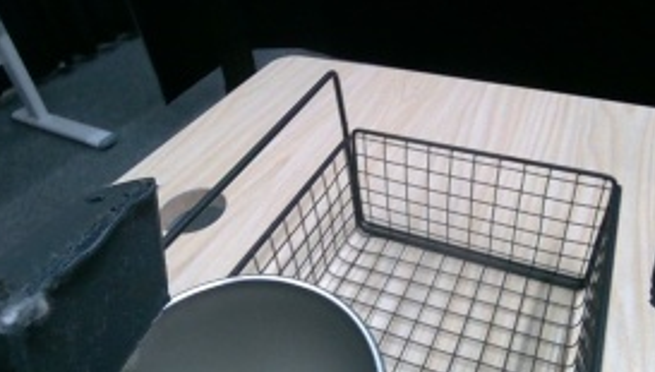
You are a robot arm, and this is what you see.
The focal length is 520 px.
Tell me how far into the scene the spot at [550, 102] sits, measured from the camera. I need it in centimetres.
About 44.1 centimetres
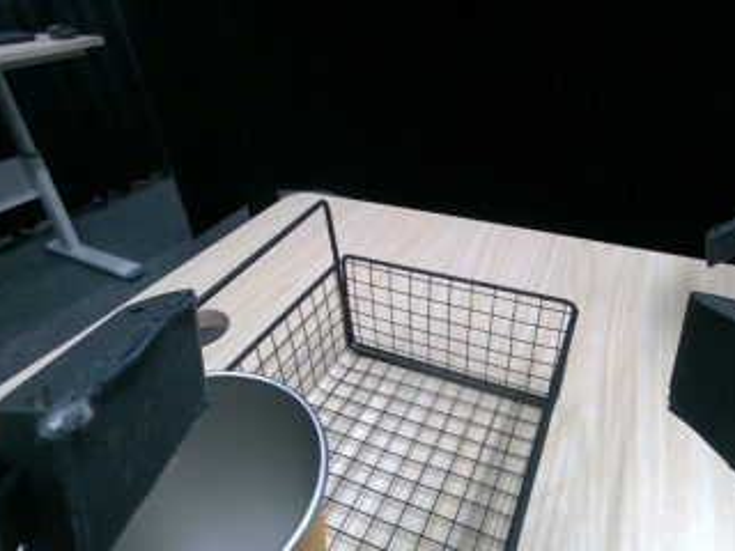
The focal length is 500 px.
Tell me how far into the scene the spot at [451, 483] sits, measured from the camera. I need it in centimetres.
About 26.4 centimetres
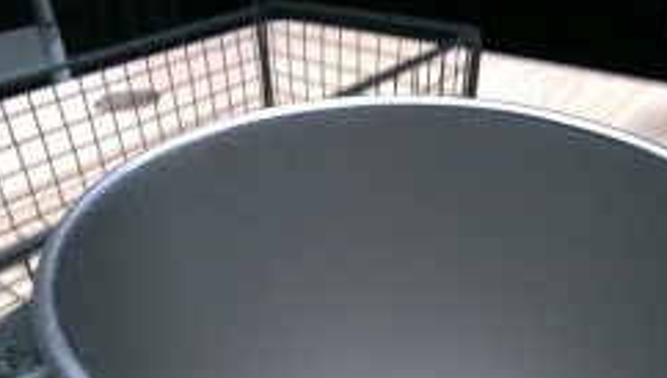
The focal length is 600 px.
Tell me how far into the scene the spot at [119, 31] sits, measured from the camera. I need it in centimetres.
About 246.4 centimetres
